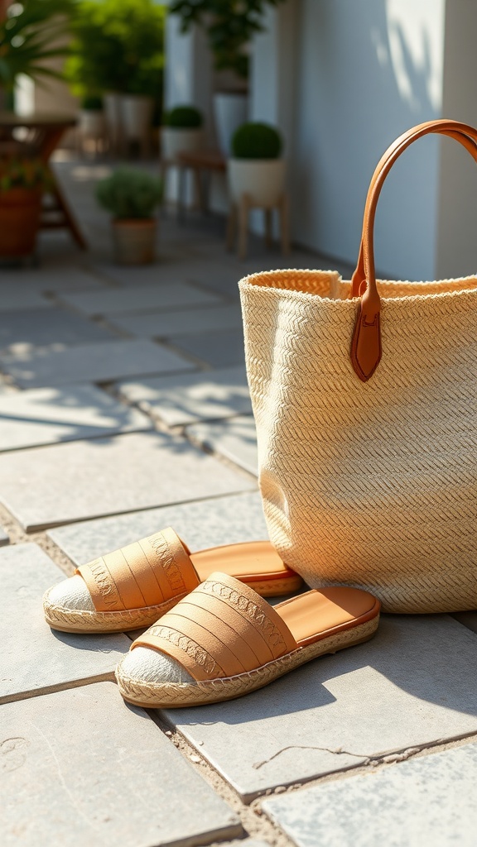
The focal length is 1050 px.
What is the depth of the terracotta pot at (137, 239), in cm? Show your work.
Opposite edges: (133, 220), (133, 266)
True size: about 27.4 cm
Size in the image = 266 - 220 = 46 px
Depth = focal length * true size / size in the image = 1050 * 27.4 / 46 = 625.4 cm
